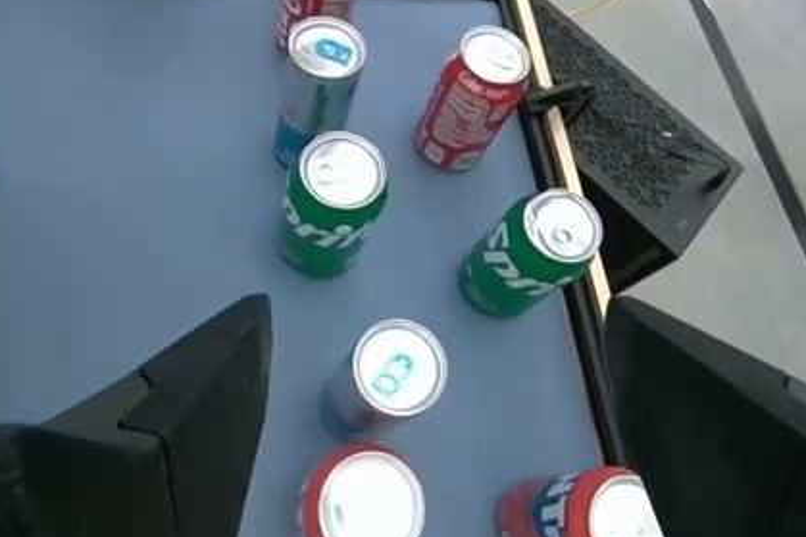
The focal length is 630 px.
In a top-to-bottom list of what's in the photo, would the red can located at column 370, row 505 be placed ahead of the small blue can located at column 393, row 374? No
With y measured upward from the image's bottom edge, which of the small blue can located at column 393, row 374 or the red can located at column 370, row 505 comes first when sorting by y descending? The small blue can
